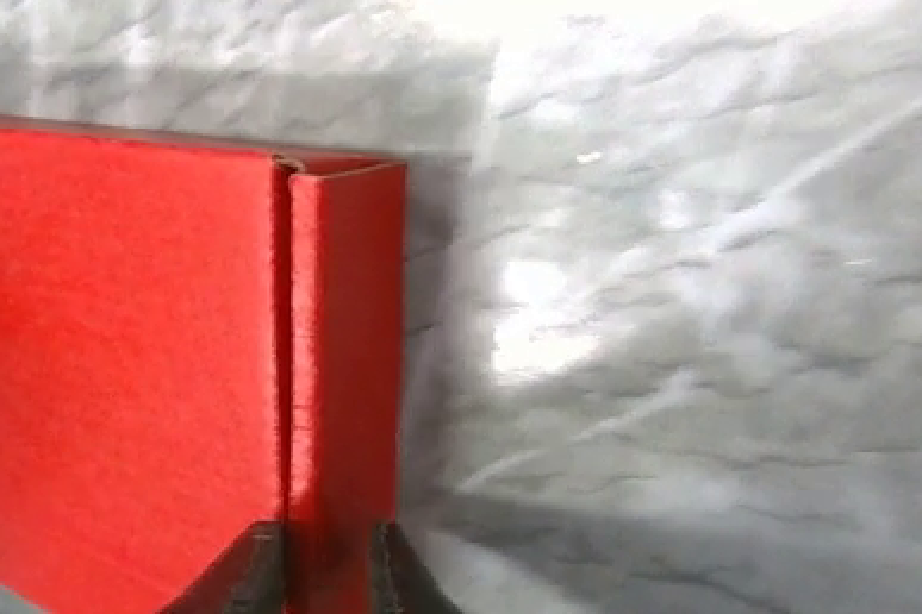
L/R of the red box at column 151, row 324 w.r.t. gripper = Left
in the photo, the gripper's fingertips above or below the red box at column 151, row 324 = Below
